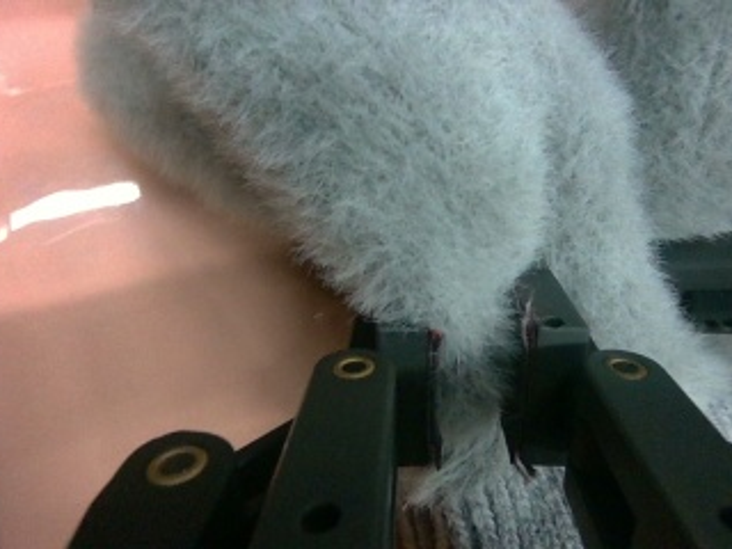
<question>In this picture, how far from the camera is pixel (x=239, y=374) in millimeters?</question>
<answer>Around 142 mm.</answer>
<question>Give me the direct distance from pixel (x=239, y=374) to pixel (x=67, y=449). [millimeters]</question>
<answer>The distance is about 42 mm.</answer>
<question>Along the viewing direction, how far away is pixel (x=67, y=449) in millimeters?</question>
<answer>Depth: 126 mm.</answer>
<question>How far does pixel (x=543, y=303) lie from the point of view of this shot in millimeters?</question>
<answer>Somewhere near 81 mm.</answer>
